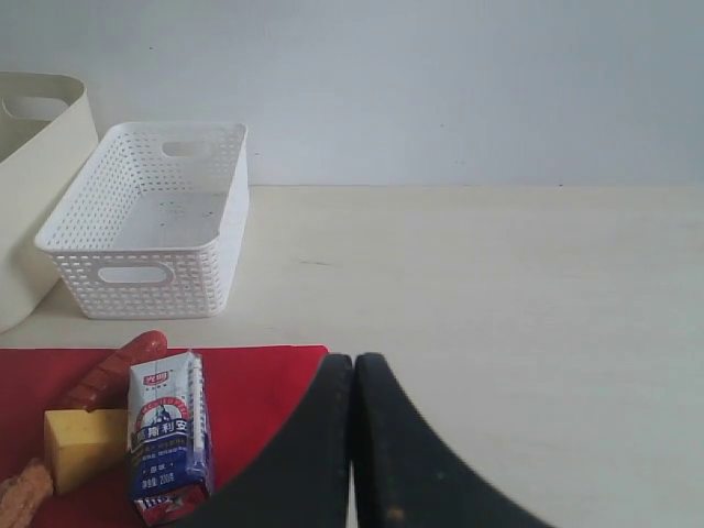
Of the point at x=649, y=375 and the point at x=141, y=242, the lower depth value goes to the point at x=649, y=375.
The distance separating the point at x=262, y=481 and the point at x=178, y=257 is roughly 38 centimeters.
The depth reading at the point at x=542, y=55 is 54 centimeters.
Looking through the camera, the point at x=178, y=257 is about 43 centimeters away.
